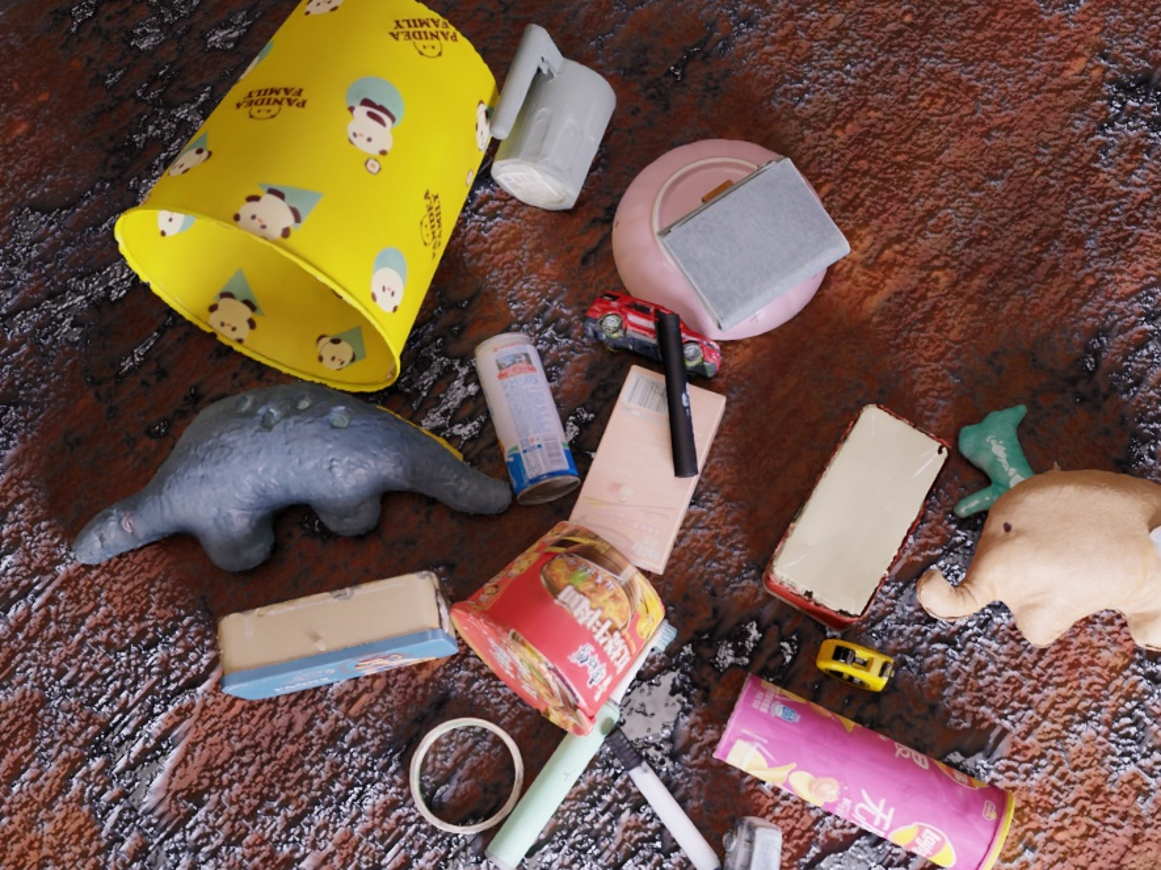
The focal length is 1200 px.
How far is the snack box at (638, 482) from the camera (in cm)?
98.4
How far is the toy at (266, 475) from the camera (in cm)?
96.0
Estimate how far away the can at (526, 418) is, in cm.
98.3
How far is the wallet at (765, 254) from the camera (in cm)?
99.7
